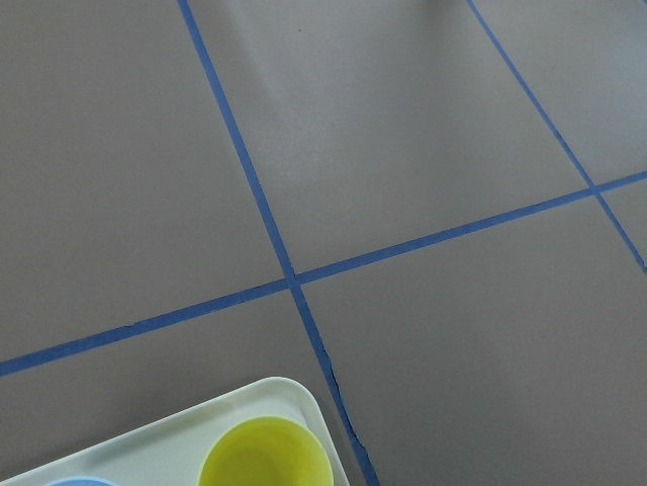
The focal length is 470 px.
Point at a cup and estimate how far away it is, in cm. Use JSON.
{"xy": [266, 451], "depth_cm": 32.5}
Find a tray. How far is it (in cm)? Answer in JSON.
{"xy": [163, 453], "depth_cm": 32.2}
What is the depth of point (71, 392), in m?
0.324
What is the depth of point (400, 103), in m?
0.534
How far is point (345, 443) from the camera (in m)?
0.362
